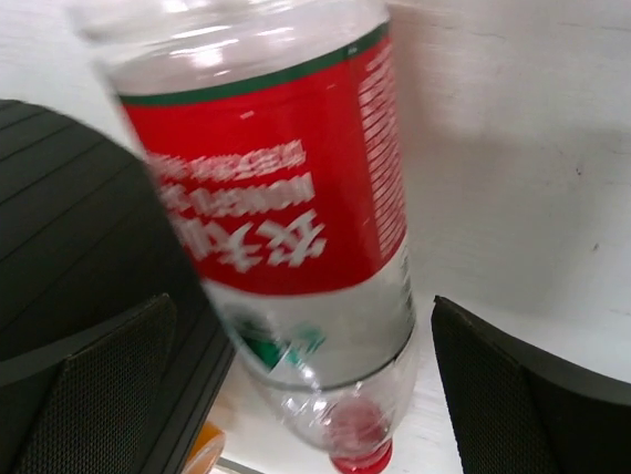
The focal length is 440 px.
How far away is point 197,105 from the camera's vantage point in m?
0.08

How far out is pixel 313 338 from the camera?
0.375 ft

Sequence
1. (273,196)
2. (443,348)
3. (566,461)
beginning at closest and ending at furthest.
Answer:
(566,461), (273,196), (443,348)

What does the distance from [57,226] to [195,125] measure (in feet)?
0.29

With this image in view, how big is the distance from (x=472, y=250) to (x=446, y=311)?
0.03m

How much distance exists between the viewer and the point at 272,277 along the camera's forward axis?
10.1 centimetres

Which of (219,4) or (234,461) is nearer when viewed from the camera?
(219,4)

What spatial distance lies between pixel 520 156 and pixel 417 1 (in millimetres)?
50

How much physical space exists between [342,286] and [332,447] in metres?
0.08

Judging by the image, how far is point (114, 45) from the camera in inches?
5.61

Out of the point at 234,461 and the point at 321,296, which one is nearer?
the point at 321,296

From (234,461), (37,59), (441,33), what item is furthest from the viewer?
(234,461)

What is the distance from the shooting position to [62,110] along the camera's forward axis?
0.17 metres

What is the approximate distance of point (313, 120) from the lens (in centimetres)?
8.1

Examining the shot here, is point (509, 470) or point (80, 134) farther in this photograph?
point (80, 134)

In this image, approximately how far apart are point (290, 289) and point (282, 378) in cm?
3.6

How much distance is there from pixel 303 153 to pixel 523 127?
0.224ft

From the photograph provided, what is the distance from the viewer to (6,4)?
14.8 centimetres

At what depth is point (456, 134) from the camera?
0.408ft

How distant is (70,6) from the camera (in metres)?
0.14

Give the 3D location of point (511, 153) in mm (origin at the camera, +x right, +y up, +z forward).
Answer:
(56, 24, 122)

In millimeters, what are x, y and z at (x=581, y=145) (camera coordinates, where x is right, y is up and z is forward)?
(71, 24, 114)

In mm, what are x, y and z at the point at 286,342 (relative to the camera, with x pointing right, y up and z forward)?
(-8, -28, 115)
